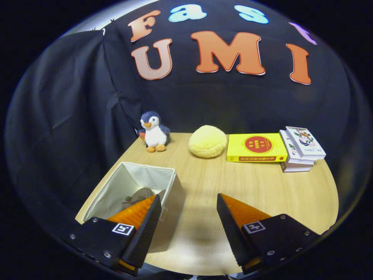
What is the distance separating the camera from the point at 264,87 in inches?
19.90

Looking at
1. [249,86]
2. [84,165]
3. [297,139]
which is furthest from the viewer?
[84,165]

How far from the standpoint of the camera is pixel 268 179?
39.3cm

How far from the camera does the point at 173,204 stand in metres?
0.281

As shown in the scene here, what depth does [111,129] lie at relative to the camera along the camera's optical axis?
854 millimetres

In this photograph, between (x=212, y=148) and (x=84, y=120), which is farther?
(x=84, y=120)

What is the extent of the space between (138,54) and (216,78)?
0.549 meters

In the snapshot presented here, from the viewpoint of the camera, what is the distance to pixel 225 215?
3.95 inches

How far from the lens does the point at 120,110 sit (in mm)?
893

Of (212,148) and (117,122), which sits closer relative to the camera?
(212,148)

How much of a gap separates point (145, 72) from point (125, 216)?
2.884ft

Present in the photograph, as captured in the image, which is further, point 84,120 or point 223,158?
point 84,120

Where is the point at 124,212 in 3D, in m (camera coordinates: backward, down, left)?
(-0.092, 0.079, 0.060)

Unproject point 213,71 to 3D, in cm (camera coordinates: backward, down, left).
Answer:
(-55.9, -40.7, -13.4)

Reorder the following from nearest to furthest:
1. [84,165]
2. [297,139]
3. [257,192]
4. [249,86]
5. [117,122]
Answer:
[257,192], [297,139], [249,86], [84,165], [117,122]

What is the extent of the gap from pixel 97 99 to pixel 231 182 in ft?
3.353

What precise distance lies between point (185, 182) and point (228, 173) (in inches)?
6.84

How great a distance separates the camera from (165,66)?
2.062 ft

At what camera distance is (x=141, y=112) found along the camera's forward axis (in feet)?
3.109

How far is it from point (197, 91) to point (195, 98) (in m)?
0.052

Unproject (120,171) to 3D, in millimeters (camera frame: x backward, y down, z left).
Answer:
(-347, 112, 203)

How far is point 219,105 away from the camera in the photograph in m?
0.676

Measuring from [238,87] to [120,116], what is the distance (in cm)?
86.2
